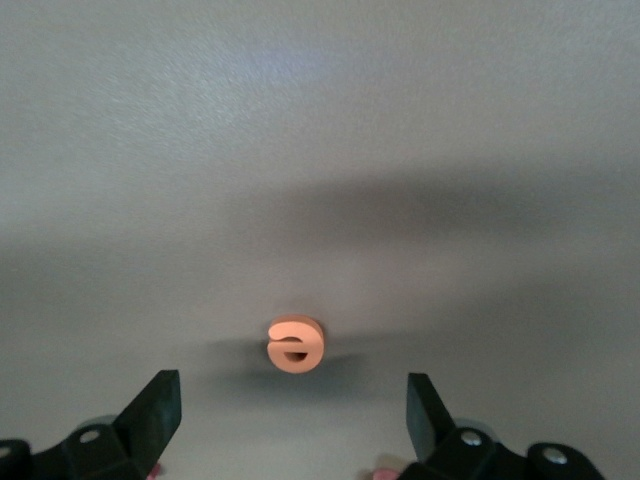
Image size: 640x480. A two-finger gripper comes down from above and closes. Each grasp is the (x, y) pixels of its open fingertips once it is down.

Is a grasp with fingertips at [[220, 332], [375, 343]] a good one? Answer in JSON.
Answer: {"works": true}

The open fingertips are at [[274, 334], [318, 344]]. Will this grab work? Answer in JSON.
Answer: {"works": false, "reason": "too_narrow"}

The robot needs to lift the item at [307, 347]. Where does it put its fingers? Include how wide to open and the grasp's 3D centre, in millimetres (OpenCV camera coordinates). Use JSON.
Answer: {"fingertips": [[245, 327], [347, 351]], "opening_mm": 48, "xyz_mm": [-12, 45, 176]}

